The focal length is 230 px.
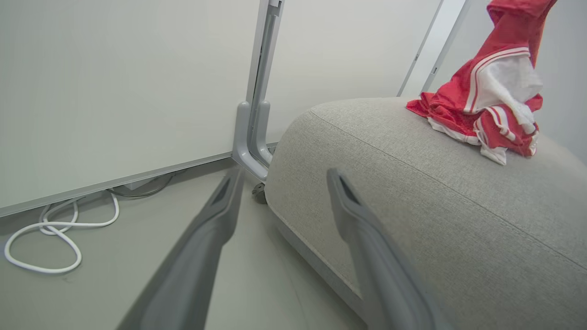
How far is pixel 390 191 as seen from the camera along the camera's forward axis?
0.291 meters

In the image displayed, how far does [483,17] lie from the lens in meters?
1.012

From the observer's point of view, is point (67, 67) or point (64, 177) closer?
point (67, 67)

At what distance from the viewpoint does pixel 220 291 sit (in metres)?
0.420

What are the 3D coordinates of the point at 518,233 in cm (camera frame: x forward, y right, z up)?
(22.1, 23.3, -7.8)

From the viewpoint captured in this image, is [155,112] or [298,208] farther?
[155,112]

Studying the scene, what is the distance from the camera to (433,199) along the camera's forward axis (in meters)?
0.265

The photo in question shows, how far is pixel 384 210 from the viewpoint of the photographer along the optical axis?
295 millimetres

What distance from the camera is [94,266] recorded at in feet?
1.308

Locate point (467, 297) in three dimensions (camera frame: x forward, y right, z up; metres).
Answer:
(0.241, 0.194, -0.156)

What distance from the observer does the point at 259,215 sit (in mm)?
604

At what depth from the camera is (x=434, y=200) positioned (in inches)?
10.39

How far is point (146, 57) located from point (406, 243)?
0.532m

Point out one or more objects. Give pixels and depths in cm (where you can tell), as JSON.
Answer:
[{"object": "light-grey seat", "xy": [435, 206], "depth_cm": 26.1}, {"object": "white cable", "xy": [46, 229]}]

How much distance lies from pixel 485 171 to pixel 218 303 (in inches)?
18.51

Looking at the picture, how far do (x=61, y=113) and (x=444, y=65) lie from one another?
1.521m

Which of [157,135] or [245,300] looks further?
[157,135]

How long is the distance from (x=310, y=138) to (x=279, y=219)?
19.1cm
